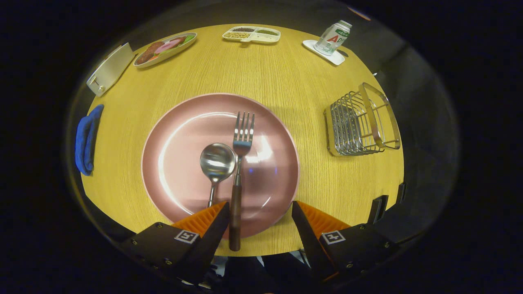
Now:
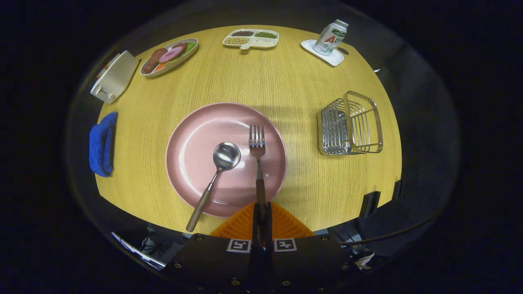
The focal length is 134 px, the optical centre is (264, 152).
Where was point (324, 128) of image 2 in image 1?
[334, 125]
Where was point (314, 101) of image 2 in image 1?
[320, 96]
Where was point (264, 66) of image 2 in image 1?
[265, 59]
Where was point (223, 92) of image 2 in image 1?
[218, 82]
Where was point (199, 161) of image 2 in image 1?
[183, 162]
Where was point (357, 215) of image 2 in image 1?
[366, 221]
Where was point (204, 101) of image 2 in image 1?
[194, 91]
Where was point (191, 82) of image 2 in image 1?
[183, 72]
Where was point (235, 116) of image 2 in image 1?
[230, 109]
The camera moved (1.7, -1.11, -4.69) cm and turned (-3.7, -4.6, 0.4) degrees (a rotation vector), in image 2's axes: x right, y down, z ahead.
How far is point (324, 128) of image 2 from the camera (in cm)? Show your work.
In image 1: (334, 125)
Lens distortion: too large to triangulate
Depth by eye ≈ 21.1 cm
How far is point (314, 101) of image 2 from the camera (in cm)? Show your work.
In image 1: (320, 96)
Lens distortion: too large to triangulate
Depth by eye ≈ 25.0 cm
